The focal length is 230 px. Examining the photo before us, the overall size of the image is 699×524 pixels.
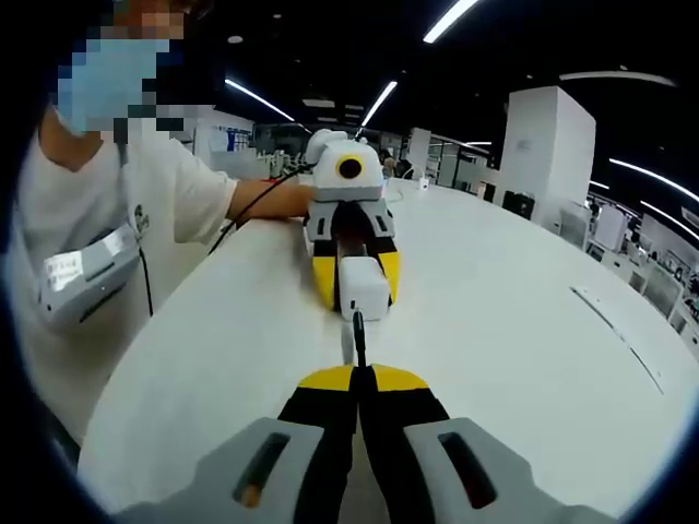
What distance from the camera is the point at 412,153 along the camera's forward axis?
221.62 inches

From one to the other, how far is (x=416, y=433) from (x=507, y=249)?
0.50 m

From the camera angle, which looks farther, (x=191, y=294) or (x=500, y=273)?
(x=500, y=273)

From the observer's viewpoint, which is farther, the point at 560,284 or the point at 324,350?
the point at 560,284

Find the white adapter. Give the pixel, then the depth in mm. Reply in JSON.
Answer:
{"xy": [362, 289], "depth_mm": 172}

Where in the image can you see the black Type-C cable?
(358, 338)

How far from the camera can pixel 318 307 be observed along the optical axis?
0.19 m

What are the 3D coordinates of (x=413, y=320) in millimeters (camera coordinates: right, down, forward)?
(44, 47, 193)

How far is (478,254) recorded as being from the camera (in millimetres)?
373

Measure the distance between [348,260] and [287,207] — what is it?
0.24 meters

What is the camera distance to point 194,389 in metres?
0.10

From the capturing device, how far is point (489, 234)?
528 mm

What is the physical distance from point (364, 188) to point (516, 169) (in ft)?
10.97

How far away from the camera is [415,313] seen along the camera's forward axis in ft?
0.67

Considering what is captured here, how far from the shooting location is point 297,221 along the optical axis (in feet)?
1.33

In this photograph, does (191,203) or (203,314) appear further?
(191,203)

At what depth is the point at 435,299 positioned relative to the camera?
22.7 centimetres

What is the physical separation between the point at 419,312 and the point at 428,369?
0.222 ft

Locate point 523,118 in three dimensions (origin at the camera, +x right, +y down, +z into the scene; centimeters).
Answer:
(226.9, -208.3, 213.9)
